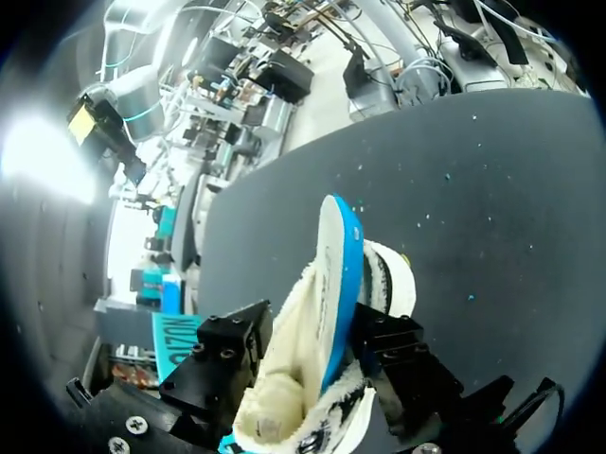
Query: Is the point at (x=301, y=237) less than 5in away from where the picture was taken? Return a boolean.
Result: False
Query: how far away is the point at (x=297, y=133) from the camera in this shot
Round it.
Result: 66in
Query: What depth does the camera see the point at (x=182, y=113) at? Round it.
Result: 55in
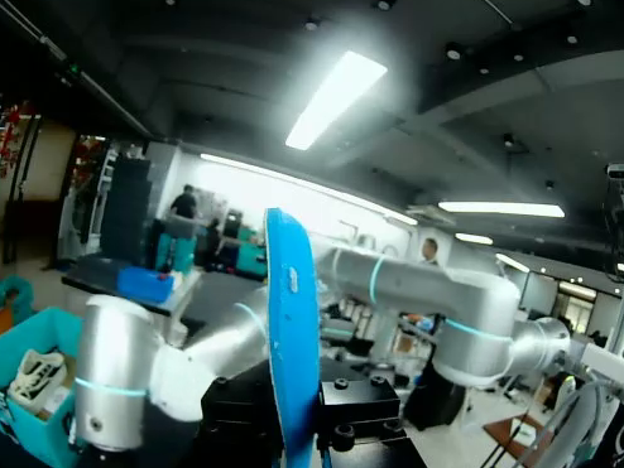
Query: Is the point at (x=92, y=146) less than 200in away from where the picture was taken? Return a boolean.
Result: True
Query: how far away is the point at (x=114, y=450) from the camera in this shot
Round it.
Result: 7in
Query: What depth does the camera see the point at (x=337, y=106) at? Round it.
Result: 79in
